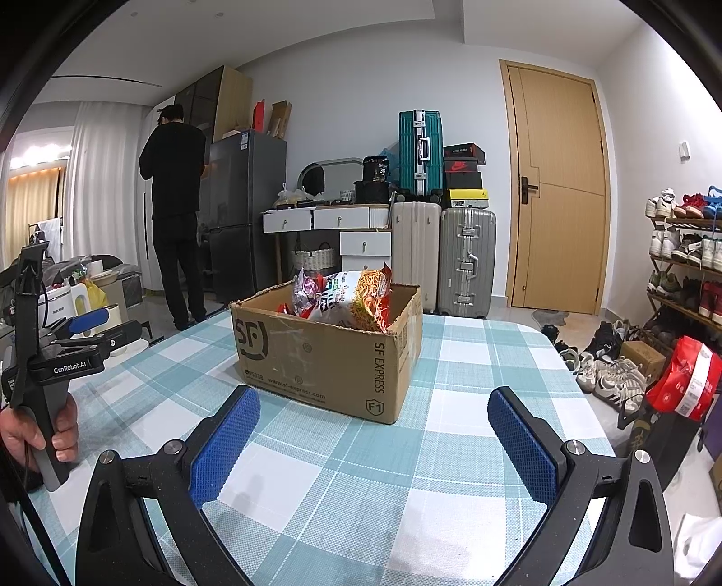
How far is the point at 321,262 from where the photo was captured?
7.127ft

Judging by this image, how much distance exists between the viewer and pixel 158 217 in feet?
4.34

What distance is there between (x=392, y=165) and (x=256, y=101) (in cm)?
193.5

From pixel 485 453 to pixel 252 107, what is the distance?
349.2cm

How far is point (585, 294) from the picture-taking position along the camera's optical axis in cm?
211.1

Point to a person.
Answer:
(173, 216)

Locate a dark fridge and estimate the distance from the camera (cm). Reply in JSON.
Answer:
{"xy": [246, 211], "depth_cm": 209.0}

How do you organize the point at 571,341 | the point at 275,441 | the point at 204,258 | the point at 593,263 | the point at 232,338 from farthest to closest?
the point at 204,258, the point at 593,263, the point at 571,341, the point at 232,338, the point at 275,441

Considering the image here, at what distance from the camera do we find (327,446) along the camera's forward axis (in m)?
0.24

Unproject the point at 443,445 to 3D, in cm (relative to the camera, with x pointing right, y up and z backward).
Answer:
(6.7, -12.9, -23.8)

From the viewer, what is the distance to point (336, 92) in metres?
2.07

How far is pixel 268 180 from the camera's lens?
2.17 metres

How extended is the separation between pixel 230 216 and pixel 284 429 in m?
2.46

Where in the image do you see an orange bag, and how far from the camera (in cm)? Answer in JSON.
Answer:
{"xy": [368, 299], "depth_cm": 28.7}

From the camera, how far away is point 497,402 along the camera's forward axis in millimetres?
93

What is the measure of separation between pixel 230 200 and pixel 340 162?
1.05 meters

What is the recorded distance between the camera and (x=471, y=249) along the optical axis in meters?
1.76

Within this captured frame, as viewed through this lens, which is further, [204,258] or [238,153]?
[204,258]

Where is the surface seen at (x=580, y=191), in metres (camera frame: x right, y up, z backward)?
(1.920, 1.114, -1.847)

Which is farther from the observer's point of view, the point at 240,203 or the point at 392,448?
the point at 240,203
